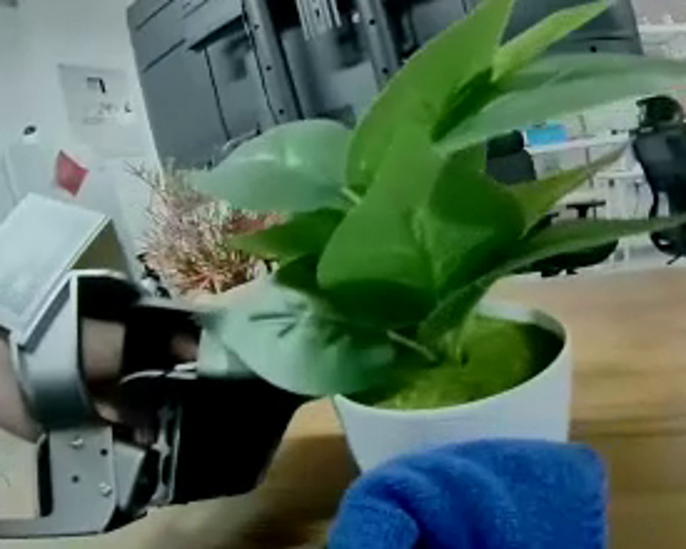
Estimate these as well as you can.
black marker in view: No
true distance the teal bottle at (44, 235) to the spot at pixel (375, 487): Not in the image
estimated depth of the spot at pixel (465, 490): 85 millimetres
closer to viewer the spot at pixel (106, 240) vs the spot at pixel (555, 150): The spot at pixel (106, 240)
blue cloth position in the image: (437, 530)
